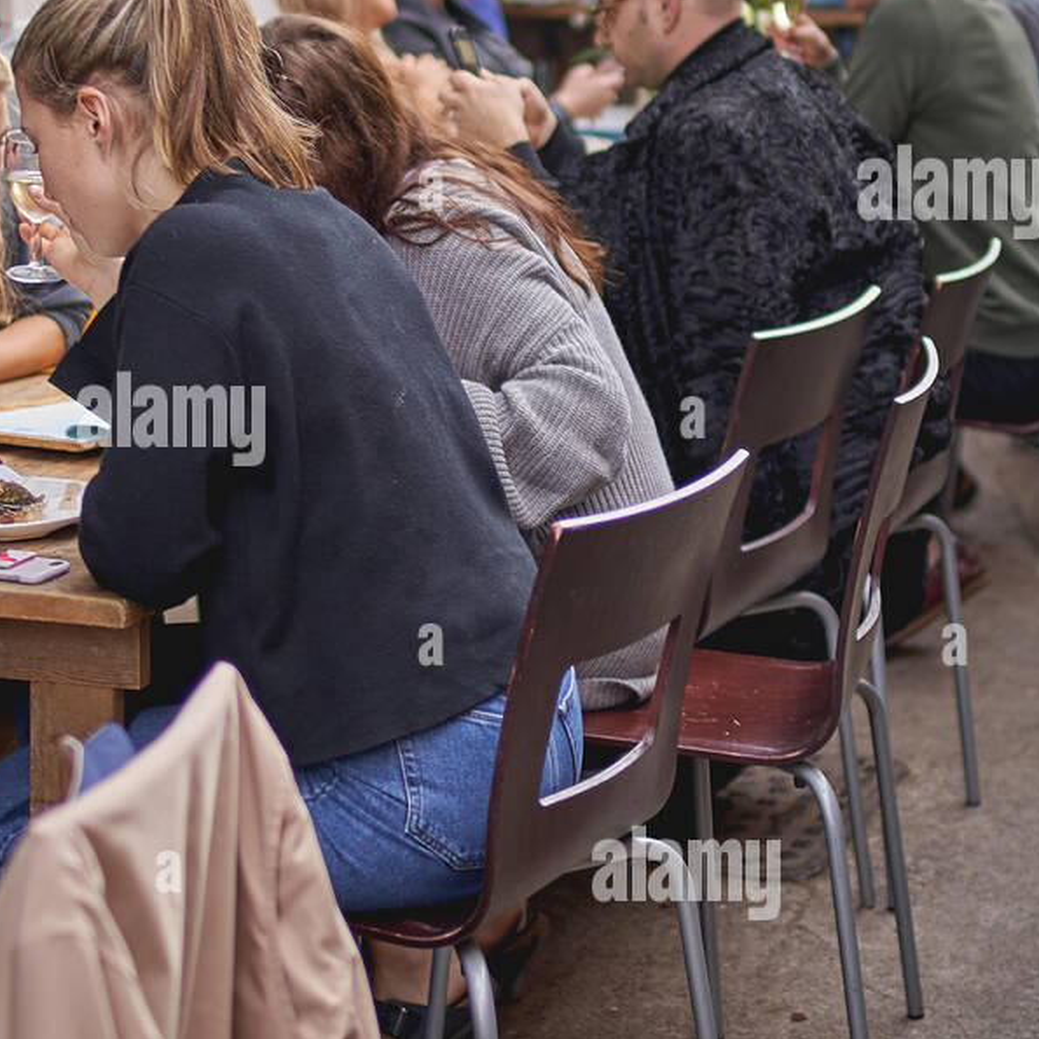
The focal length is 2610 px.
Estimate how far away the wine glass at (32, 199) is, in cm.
414.8
